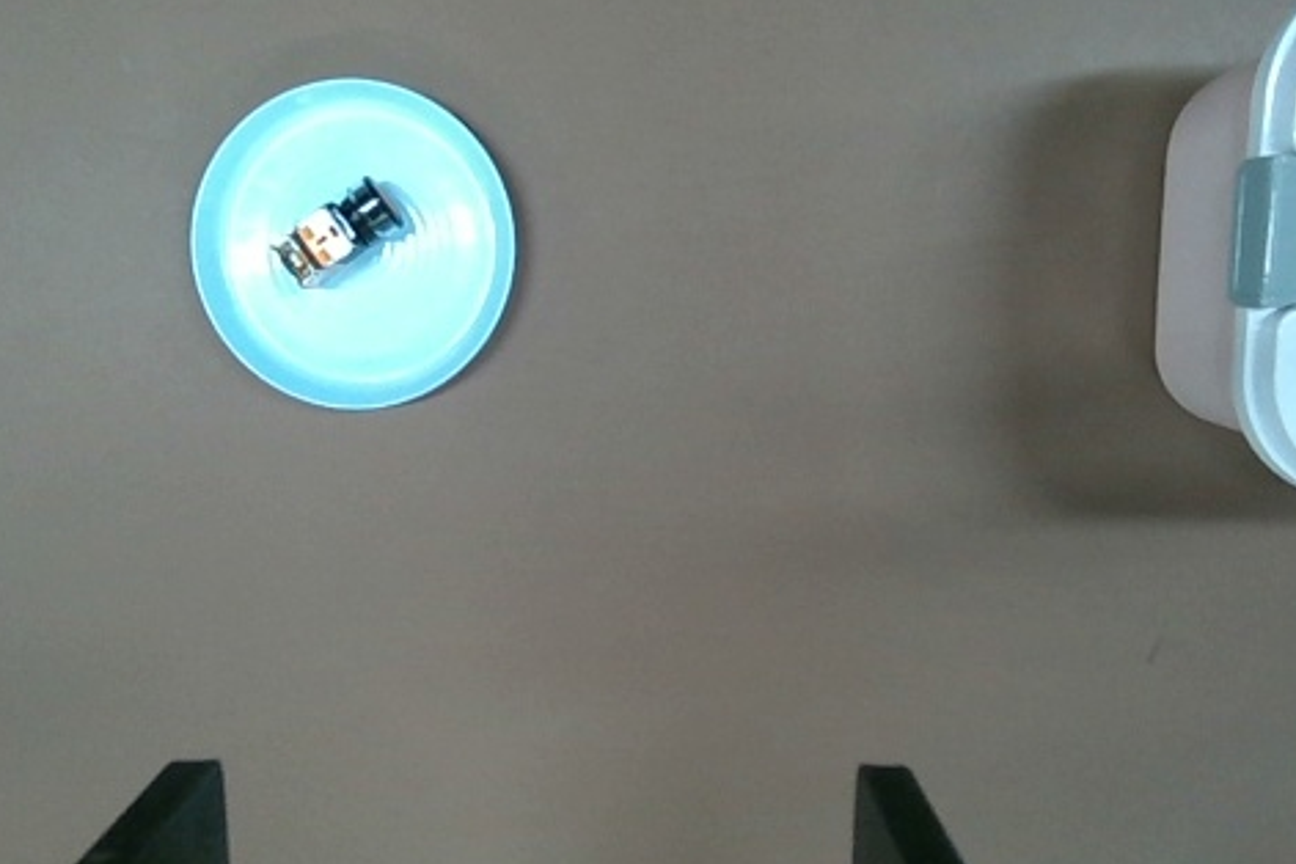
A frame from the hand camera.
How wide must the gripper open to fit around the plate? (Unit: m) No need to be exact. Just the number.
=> 0.19
